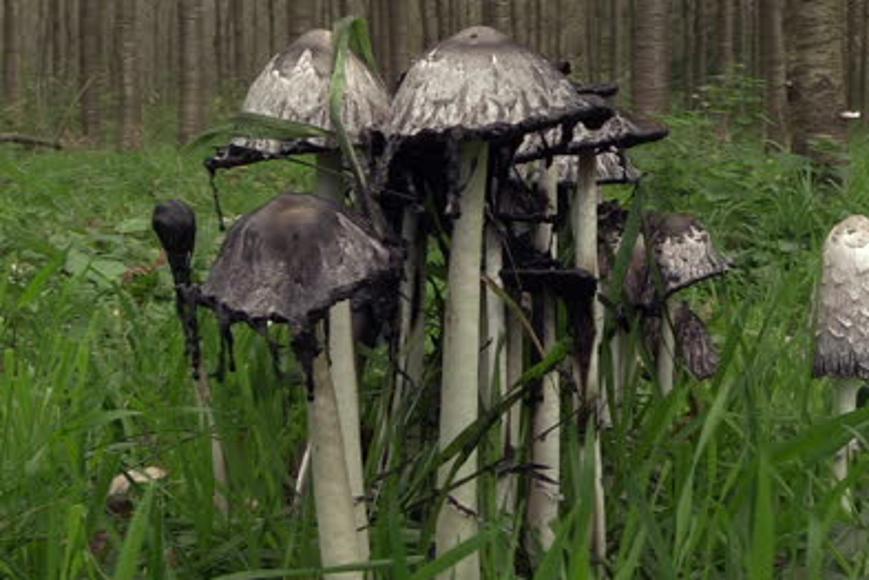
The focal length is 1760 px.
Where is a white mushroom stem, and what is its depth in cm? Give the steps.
Pixel: (598, 326)
Opposite edges: (584, 153), (598, 561)
Size in pixels = √((598 - 584)² + (561 - 153)²) = 408 px
Actual size ≈ 16.1 cm
Depth = focal length × actual size / size in pixels = 1760 × 16.1 / 408 = 69.5 cm
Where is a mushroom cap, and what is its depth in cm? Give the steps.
Pixel: (485, 91)
Opposite edges: (396, 91), (602, 100)
Size in pixels = √((602 - 396)² + (100 - 91)²) = 206 px
Actual size ≈ 7.0 cm
Depth = focal length × actual size / size in pixels = 1760 × 7.0 / 206 = 59.8 cm
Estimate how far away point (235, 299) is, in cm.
56.6
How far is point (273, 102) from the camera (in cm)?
63.9
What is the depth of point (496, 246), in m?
0.688
